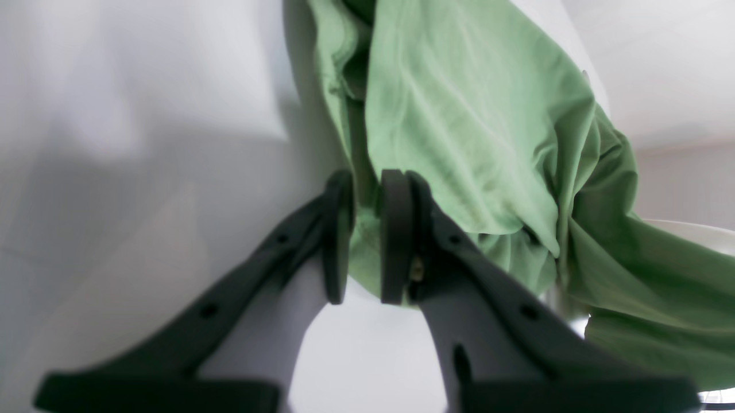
Could you estimate how far point (202,397) is from the camera?
Options: 11.4 centimetres | 4.0 centimetres | 19.3 centimetres | 6.8 centimetres
4.0 centimetres
distance camera point (170,396)
Options: 4.0 centimetres | 17.1 centimetres | 8.3 centimetres
4.0 centimetres
Straight-line distance, point (202,397) to point (170,396)? (Unit: cm)
0.4 centimetres
